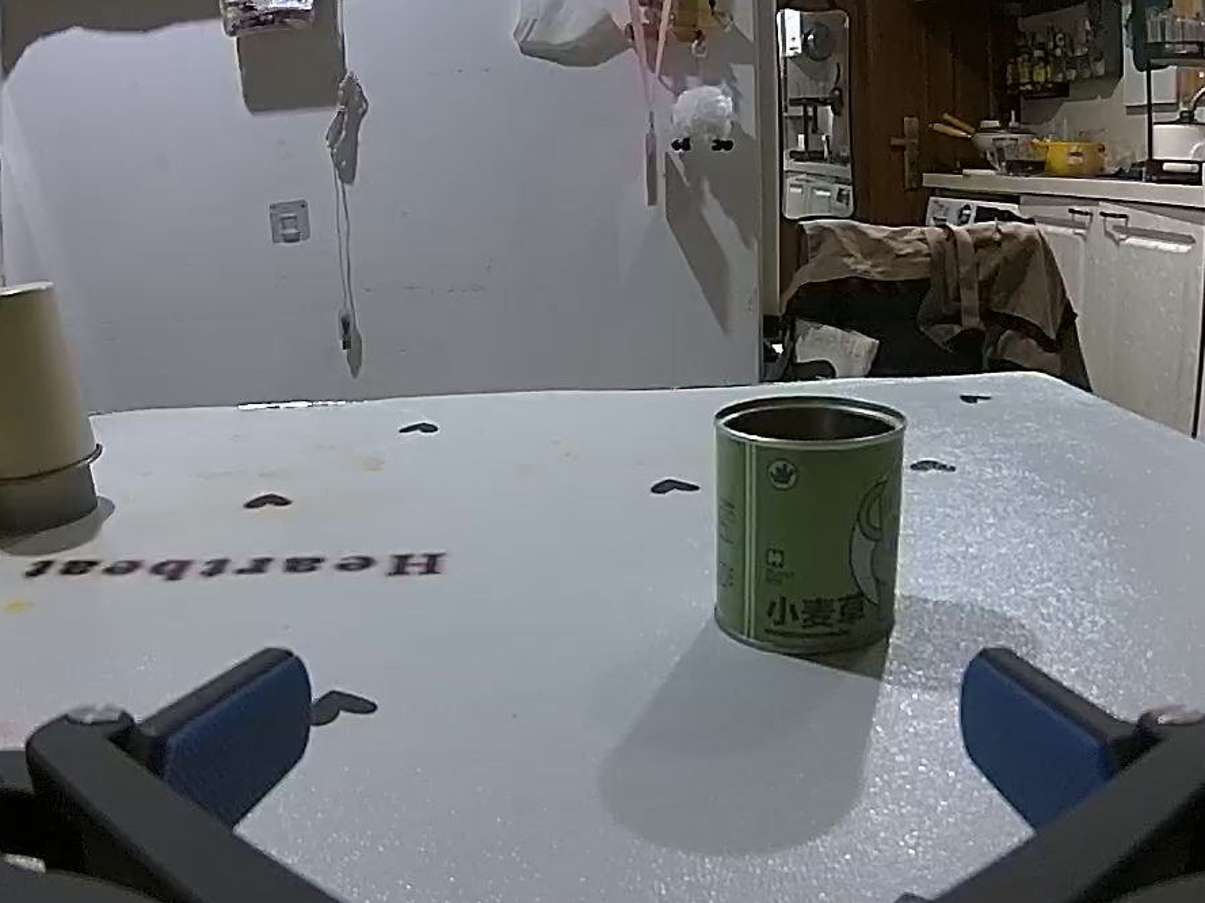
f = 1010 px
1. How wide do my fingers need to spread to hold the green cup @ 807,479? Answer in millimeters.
66 millimeters
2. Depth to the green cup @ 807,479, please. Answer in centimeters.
34.3 centimeters
